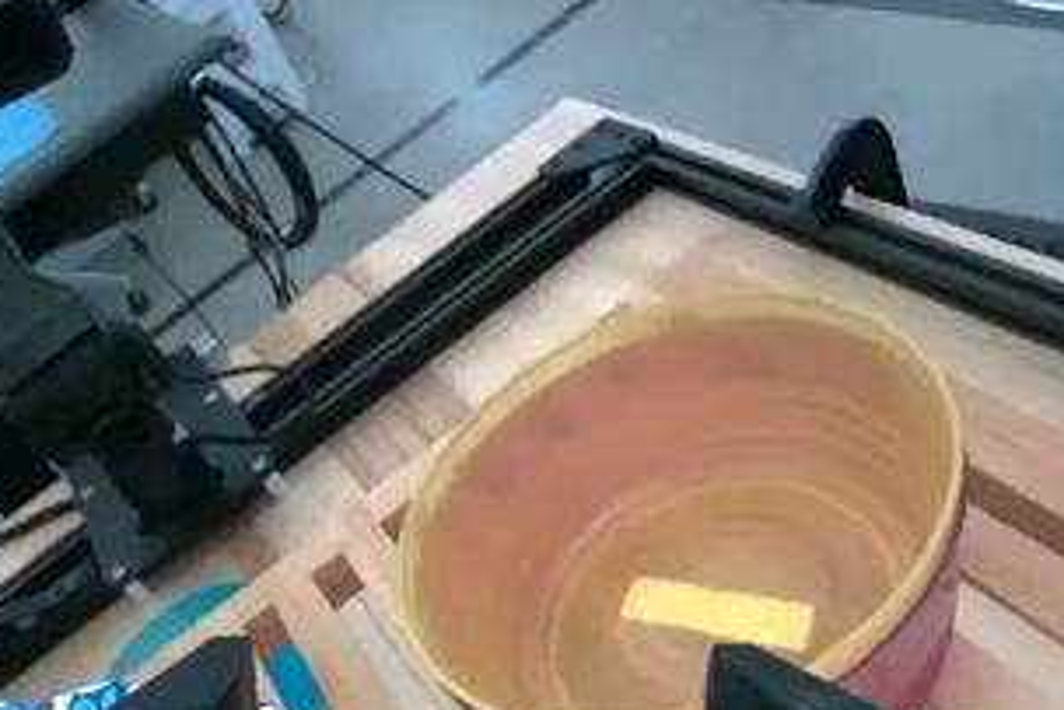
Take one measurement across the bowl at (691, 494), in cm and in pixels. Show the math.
Physical size ≈ 11.4 cm
Edge pixels: (400, 556), (957, 556)
Apparent size = 957 - 400 = 557 px
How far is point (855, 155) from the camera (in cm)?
60.0
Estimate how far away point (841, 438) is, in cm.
25.8
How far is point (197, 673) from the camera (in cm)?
9.7
